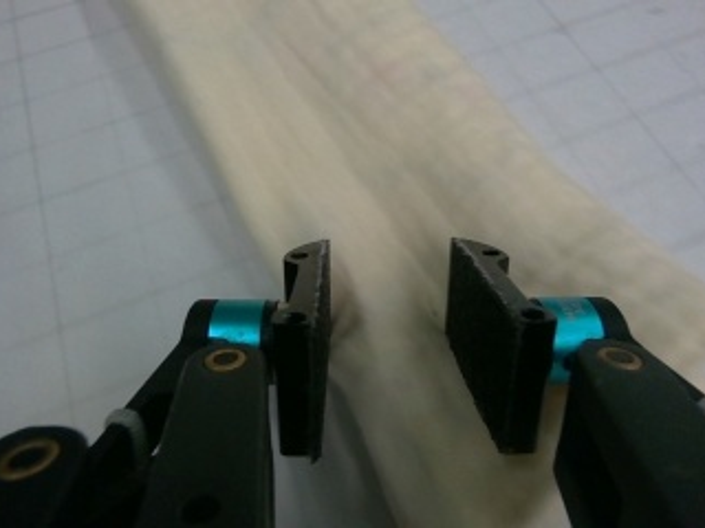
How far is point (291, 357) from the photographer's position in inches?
2.81

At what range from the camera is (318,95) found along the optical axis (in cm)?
14.4

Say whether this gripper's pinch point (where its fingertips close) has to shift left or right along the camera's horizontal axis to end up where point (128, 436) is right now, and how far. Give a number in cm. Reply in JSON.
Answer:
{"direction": "left", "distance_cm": 3.4}

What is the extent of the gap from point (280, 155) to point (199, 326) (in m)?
0.071

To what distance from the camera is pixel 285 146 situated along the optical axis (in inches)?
5.38

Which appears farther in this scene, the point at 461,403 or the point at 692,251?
the point at 692,251

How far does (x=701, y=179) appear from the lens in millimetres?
130

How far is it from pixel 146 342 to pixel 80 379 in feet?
0.056

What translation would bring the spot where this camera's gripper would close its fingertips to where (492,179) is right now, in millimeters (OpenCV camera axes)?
(31, -29, 17)

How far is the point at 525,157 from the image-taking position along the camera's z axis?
0.133 meters

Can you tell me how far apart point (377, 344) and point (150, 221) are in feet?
0.238

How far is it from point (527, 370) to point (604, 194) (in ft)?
0.259

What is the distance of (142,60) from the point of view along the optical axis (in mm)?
152

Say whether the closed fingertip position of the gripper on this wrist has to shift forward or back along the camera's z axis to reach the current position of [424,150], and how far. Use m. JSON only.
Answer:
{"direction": "forward", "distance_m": 0.021}

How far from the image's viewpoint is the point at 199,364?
0.217 ft

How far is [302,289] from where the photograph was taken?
79 mm

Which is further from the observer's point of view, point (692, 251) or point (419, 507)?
point (692, 251)

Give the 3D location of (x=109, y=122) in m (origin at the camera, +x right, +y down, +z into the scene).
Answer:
(-0.073, -0.043, 0.142)

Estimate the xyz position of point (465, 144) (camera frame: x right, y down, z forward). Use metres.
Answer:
(0.032, -0.034, 0.134)

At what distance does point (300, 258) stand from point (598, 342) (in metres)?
0.051

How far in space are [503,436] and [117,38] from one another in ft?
0.542

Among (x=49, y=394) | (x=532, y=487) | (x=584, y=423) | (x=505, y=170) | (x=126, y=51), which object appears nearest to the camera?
(x=584, y=423)

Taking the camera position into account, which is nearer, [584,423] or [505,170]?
[584,423]

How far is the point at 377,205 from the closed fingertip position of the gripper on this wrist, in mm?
27

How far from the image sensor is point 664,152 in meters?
0.134

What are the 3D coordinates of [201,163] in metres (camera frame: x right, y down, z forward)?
(-0.043, -0.028, 0.135)

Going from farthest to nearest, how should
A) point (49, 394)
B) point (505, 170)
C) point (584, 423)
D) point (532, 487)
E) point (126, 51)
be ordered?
point (126, 51) → point (505, 170) → point (49, 394) → point (532, 487) → point (584, 423)
